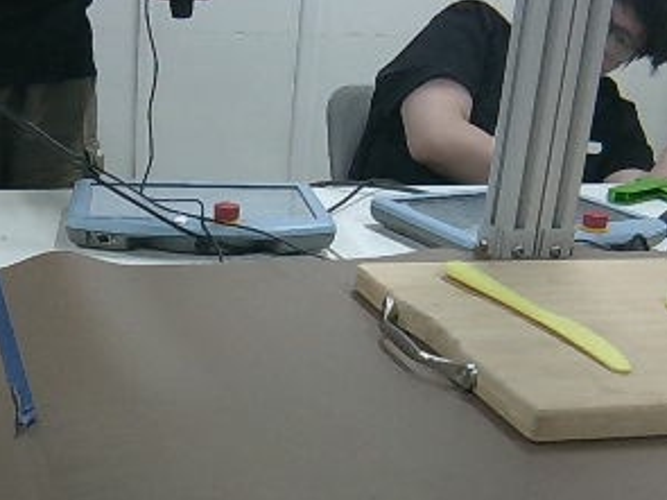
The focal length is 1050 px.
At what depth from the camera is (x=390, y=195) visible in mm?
1362

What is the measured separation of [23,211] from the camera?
1.240 meters

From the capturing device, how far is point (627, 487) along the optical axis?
0.474m

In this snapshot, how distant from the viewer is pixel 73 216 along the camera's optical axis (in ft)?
3.694

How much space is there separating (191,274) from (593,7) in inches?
13.13

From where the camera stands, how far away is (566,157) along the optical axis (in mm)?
791

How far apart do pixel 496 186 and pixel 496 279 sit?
0.109 m

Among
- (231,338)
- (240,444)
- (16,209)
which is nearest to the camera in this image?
(240,444)

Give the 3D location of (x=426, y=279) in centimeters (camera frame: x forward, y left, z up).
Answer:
(68.5, -5.9, -1.9)

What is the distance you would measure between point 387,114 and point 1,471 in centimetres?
145.2

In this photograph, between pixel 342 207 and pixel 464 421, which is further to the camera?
pixel 342 207

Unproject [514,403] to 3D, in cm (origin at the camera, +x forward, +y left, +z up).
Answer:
(51.7, -8.7, -7.5)

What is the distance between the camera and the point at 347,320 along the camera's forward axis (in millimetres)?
654

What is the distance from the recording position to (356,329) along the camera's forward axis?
0.642 m

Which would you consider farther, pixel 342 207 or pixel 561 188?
pixel 342 207

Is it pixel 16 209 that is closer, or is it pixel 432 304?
pixel 432 304

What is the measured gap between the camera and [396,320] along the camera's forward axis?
25.23 inches

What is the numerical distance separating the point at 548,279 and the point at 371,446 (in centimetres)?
26.7

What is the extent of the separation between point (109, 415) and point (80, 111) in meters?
1.248

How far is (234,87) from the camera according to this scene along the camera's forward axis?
8.789 feet

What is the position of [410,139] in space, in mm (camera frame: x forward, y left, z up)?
(1779, -124, 182)

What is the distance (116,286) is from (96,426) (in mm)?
209

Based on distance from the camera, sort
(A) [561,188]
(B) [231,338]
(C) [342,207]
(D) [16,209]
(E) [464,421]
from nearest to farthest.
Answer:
(E) [464,421] < (B) [231,338] < (A) [561,188] < (D) [16,209] < (C) [342,207]
